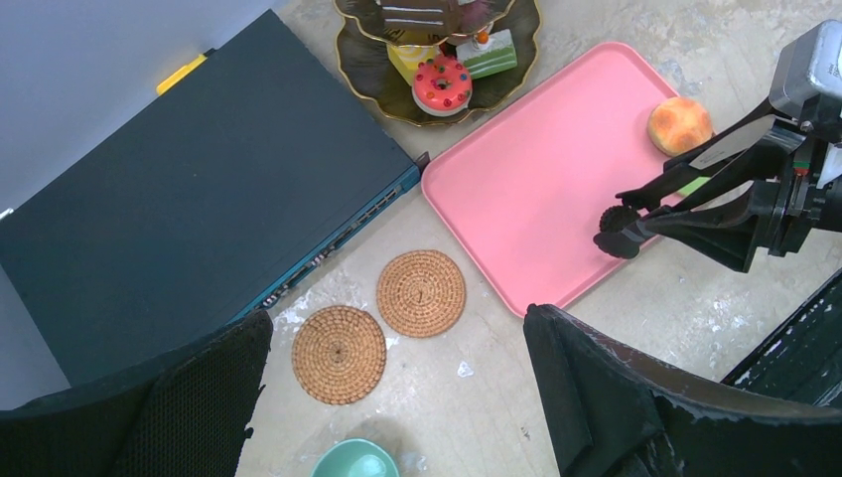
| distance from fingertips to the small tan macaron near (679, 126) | 438 millimetres |
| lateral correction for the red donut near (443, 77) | right |
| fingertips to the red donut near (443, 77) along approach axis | 377 millimetres |
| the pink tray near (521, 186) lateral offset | 117 millimetres right |
